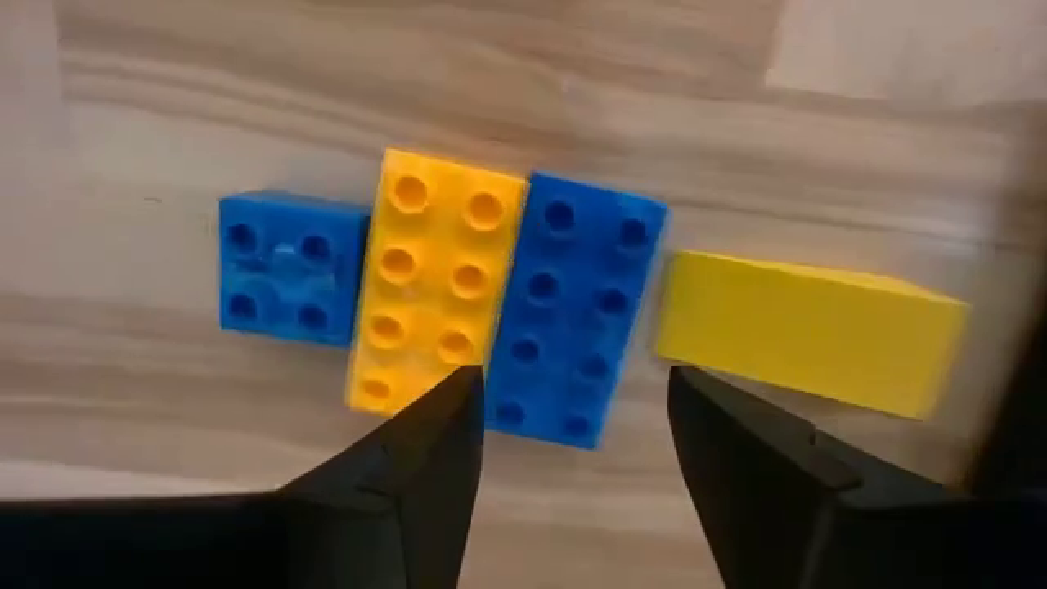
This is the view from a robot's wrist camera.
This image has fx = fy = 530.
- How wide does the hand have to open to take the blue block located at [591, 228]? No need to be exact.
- Close to 3 cm.
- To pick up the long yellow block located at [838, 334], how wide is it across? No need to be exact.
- My estimate is 3 cm.
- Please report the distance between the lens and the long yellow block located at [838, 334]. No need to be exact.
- About 13 cm.
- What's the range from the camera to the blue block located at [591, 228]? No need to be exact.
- Roughly 12 cm.
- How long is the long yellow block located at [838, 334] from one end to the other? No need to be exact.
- 7 cm.
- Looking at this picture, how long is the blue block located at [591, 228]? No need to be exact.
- 6 cm end to end.
